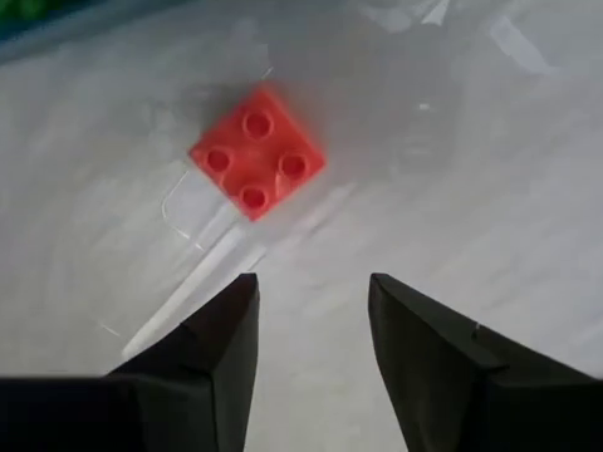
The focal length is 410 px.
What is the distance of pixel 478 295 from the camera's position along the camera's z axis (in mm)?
180

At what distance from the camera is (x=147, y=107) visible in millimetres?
143

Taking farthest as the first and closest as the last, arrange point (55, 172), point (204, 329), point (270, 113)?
point (55, 172), point (270, 113), point (204, 329)

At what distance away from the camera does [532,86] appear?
146 mm

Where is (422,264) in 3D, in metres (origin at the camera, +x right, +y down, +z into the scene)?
(0.049, 0.016, 0.173)

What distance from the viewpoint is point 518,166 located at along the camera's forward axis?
0.16 metres

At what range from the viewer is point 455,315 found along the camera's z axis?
0.08 meters

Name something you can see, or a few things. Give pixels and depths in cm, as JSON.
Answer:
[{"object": "four-stud orange block", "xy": [258, 150], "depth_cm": 12.9}]

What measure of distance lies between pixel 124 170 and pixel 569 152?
0.541 feet

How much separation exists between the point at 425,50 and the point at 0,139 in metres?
0.16

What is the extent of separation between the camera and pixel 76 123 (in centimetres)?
14.5

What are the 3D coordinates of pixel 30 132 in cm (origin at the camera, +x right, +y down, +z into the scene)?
(-10.2, -3.5, 14.6)

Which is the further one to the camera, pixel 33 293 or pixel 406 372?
pixel 33 293

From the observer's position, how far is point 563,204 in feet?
0.54

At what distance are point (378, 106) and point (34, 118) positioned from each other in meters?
0.13

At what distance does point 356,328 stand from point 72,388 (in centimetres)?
16.2

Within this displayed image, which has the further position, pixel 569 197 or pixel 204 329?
pixel 569 197

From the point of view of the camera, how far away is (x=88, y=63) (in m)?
0.14
